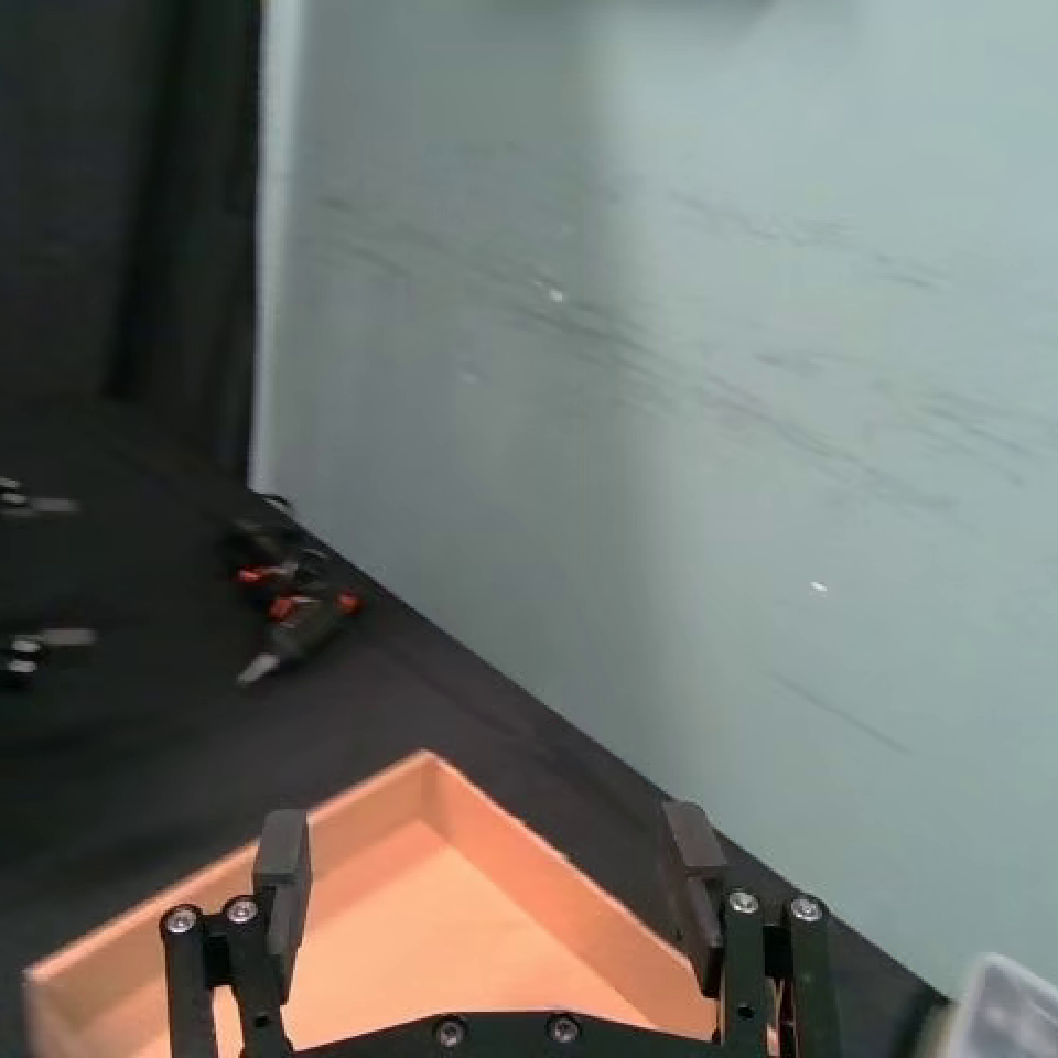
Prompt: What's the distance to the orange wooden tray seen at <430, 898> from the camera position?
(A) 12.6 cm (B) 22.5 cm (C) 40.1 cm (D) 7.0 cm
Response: C

